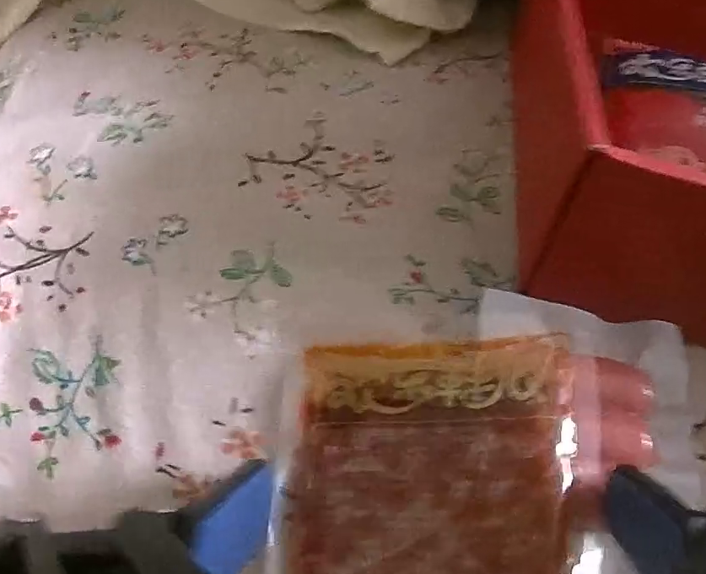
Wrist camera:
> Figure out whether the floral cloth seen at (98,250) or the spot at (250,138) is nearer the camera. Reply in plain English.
That's the floral cloth seen at (98,250).
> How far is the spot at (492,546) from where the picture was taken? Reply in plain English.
That's 0.128 meters.
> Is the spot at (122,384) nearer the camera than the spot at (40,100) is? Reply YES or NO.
YES
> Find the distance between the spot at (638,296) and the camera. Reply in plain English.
About 0.183 meters.
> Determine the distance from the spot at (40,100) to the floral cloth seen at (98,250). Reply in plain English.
roughly 0.094 meters
